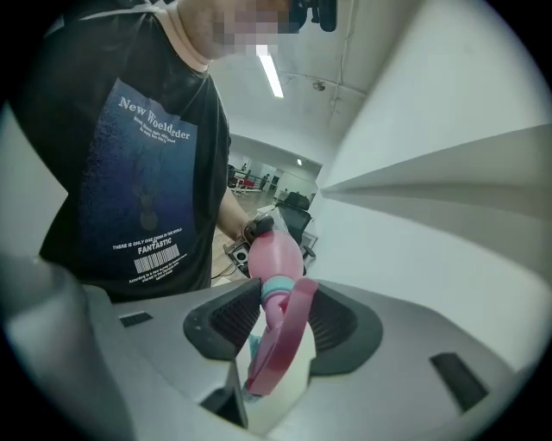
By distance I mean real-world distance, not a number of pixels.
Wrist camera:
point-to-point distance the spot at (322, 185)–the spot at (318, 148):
0.98 m.
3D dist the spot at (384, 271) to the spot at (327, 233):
1.06 m.
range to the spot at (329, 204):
2.11 m.
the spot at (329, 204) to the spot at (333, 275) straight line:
1.48 m.
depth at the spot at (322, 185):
3.12 m.
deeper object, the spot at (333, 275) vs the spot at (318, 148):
The spot at (318, 148).
